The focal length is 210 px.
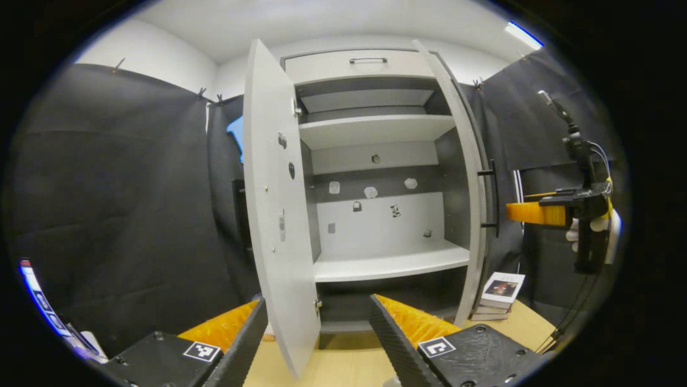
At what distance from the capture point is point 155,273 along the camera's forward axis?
0.479 meters

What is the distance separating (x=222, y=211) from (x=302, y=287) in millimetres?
820

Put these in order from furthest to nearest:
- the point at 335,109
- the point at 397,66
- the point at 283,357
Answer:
the point at 335,109 > the point at 397,66 > the point at 283,357

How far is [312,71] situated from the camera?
0.477 meters

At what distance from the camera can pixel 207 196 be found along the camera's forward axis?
34.28 inches

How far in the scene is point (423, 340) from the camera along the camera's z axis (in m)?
0.076

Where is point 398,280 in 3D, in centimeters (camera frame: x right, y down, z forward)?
(22.3, 37.3, 70.5)

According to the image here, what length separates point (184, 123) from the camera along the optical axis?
2.383 feet

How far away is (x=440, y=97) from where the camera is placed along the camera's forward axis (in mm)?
552

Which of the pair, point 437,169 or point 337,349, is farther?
point 437,169

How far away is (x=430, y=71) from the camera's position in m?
0.463

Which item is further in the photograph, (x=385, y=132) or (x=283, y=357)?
(x=385, y=132)

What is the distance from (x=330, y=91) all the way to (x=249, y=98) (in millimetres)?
386

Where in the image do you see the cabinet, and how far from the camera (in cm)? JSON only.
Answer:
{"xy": [379, 169], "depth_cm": 73.3}

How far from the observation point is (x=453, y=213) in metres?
0.633

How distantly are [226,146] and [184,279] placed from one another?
811 mm

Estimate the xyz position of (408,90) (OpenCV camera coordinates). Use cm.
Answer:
(22.7, -39.3, 57.8)

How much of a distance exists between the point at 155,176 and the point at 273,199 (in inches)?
28.56
